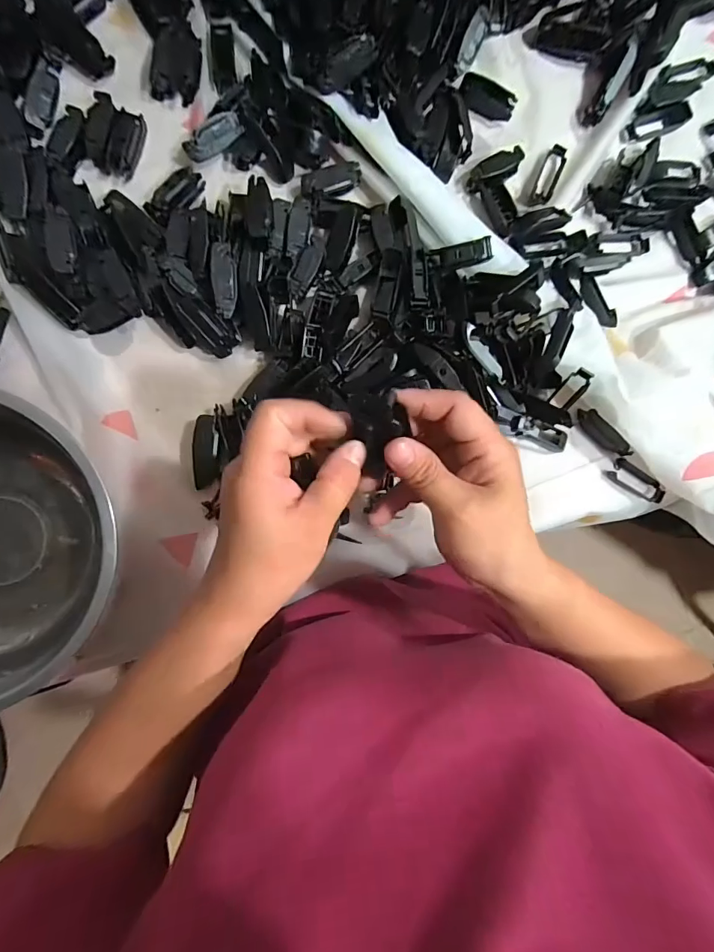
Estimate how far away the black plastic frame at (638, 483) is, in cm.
37.4
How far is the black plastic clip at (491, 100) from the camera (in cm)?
36.1
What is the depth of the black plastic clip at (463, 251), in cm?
32.8
